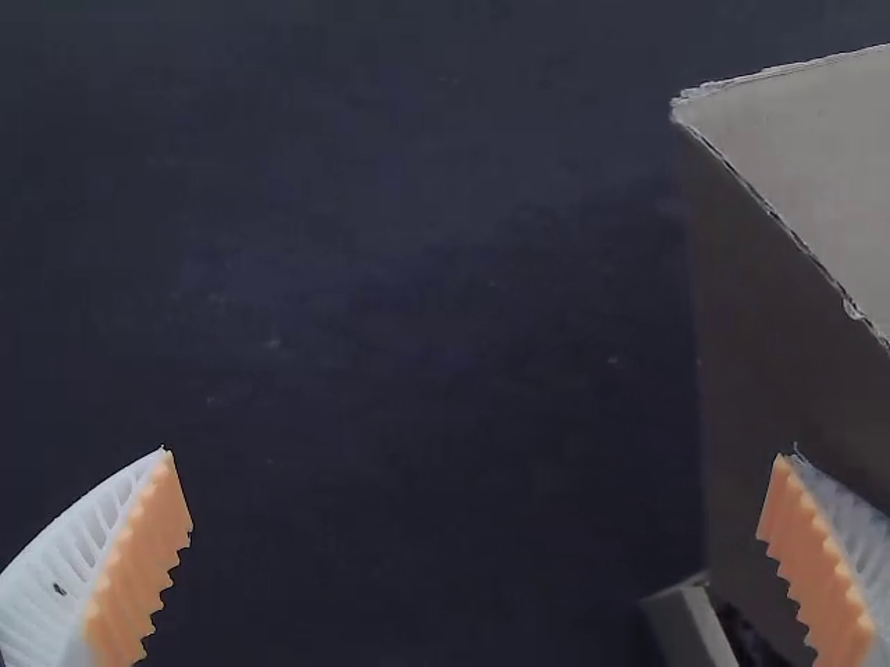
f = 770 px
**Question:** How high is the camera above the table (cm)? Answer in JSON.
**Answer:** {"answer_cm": 28.3}

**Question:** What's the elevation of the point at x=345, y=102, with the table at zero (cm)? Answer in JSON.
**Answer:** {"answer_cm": 0.0}

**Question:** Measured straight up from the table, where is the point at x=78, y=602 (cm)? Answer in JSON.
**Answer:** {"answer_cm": 19.0}

